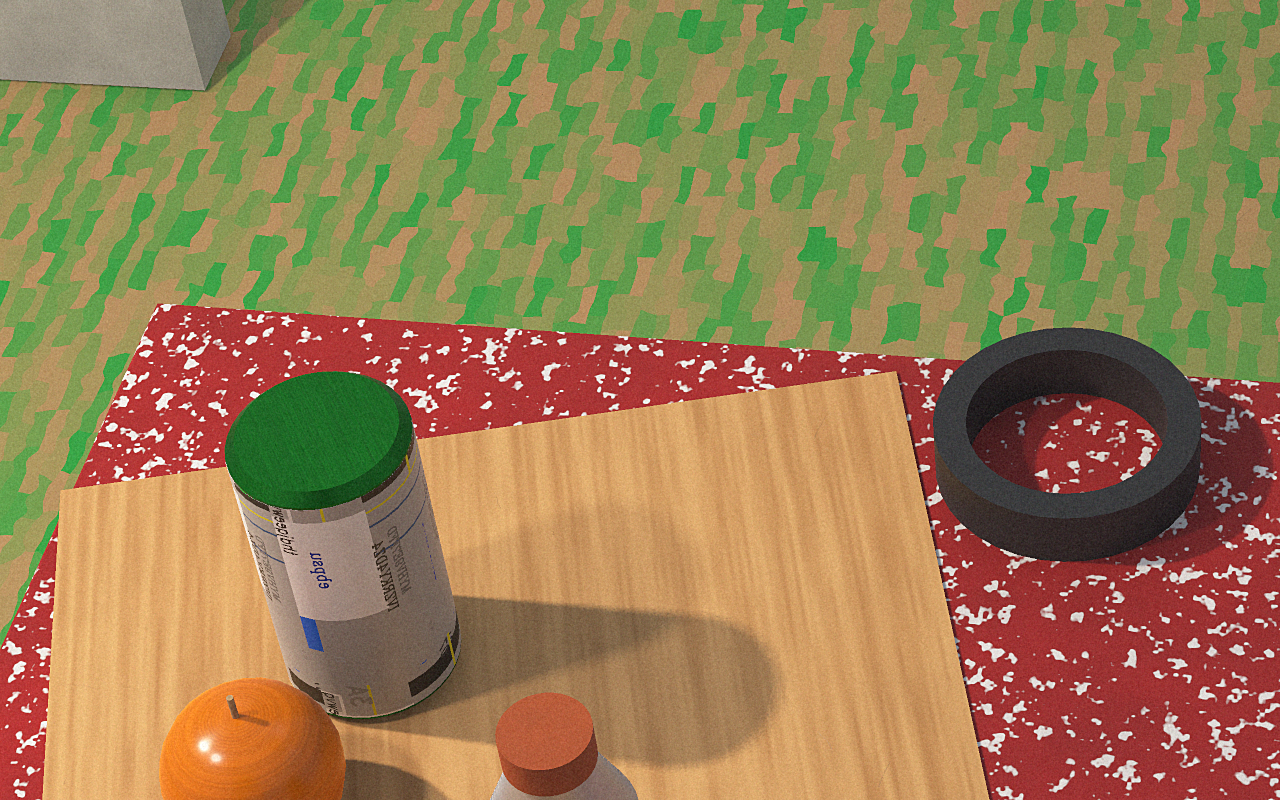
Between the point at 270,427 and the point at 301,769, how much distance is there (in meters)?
0.119

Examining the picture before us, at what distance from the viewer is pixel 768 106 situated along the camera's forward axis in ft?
9.132

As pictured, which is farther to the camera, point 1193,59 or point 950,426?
point 1193,59

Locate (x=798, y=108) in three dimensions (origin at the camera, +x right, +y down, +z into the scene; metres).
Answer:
(0.143, -0.263, 2.777)

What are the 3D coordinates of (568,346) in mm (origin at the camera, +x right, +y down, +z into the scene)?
(-29, -22, 1261)

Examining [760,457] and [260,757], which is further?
[760,457]

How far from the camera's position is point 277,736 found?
3.465ft

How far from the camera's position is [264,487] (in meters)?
1.050

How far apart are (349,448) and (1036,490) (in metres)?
0.262

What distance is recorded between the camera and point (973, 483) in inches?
45.28

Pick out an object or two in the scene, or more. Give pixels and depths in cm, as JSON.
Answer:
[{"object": "can", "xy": [345, 542], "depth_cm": 105.9}]

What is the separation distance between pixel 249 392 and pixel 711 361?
0.190 metres

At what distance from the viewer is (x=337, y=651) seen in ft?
3.606

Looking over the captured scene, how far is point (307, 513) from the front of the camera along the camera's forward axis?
104.7cm

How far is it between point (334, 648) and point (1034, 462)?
0.929 ft

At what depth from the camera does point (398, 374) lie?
1260 millimetres

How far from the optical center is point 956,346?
2.541 m
